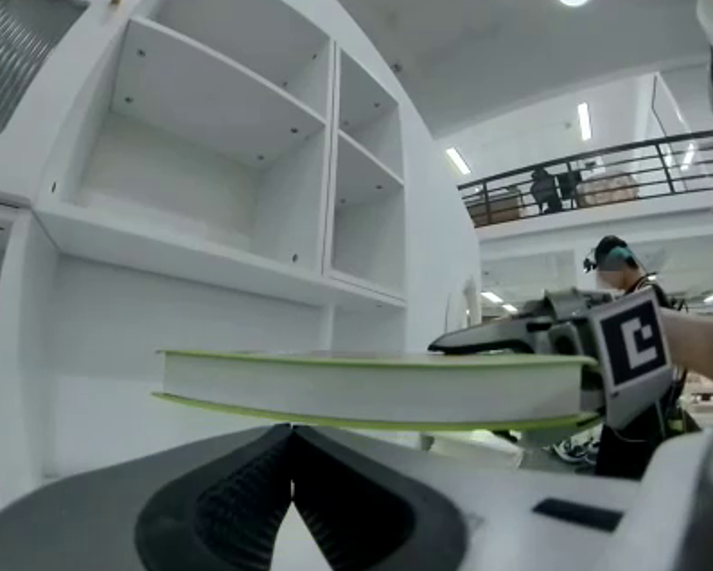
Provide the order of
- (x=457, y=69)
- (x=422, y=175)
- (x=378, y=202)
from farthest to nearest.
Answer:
(x=457, y=69)
(x=422, y=175)
(x=378, y=202)

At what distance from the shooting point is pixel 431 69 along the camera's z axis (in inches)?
156.68

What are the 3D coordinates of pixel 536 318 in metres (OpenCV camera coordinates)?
(0.154, 0.027, 0.222)

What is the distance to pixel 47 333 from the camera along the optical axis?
269 millimetres

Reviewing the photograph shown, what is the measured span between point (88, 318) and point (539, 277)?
6804mm

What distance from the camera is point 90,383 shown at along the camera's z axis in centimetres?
32.1

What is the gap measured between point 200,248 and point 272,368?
23.7 cm

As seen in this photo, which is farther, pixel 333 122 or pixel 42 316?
pixel 333 122

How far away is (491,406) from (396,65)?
5.384 metres

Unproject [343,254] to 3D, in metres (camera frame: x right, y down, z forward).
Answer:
(-0.036, -0.094, 0.809)

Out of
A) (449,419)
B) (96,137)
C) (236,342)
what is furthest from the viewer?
(236,342)

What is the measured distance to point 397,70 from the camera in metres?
4.035

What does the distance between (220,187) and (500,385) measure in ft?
2.074

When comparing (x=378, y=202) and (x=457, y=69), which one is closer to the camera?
(x=378, y=202)

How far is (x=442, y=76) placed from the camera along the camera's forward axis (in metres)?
4.063

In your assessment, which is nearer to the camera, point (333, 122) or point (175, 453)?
point (175, 453)

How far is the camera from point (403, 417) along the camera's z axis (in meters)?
0.121

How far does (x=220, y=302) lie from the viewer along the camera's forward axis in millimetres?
547

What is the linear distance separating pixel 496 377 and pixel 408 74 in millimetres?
5467

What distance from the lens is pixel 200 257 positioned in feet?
1.061

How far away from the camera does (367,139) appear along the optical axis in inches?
32.97

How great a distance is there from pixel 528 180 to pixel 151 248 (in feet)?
18.249

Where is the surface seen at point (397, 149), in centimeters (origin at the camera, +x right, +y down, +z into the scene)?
(13.0, -38.9, 75.5)
